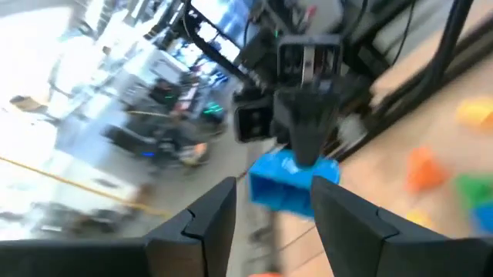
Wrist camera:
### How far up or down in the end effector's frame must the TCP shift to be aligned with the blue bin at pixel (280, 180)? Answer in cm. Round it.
Down: 3 cm

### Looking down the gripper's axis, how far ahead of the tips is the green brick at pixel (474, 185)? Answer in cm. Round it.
About 22 cm

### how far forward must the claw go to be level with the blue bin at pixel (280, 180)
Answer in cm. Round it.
About 6 cm

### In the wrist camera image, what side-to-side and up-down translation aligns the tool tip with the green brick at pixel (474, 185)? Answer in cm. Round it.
Right: 32 cm and down: 13 cm

